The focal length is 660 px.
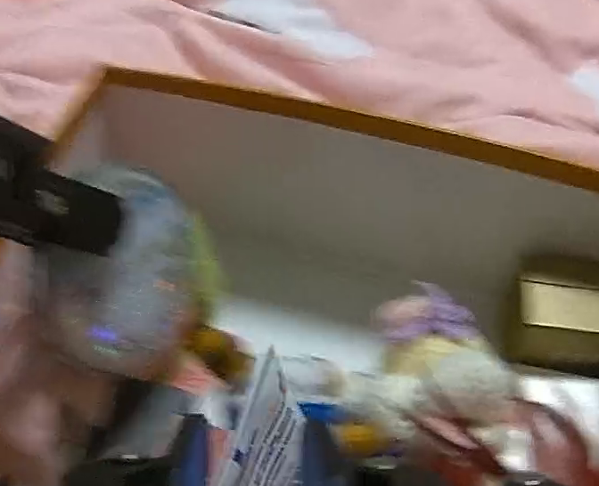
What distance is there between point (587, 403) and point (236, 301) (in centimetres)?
19.8

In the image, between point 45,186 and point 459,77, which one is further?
point 459,77

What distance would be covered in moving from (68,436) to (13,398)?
23 mm

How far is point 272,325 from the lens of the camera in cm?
36.4

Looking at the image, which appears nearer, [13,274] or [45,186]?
[45,186]

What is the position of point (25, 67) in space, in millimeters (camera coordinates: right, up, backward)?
(-193, 127, -437)

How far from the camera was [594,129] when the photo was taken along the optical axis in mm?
532

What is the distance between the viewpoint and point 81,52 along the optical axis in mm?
459

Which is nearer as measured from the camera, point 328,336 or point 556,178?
point 556,178

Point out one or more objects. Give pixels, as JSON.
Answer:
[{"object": "white printed packet", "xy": [265, 477]}]

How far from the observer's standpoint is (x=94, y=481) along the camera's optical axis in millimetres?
85

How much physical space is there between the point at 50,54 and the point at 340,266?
10.23 inches

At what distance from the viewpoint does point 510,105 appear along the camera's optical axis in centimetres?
50.8

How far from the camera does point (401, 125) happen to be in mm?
312

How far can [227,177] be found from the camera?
0.37 m

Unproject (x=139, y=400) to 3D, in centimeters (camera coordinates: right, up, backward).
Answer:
(-6.0, -6.0, -24.4)

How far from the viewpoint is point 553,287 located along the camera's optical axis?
0.32 meters

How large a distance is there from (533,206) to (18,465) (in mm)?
262
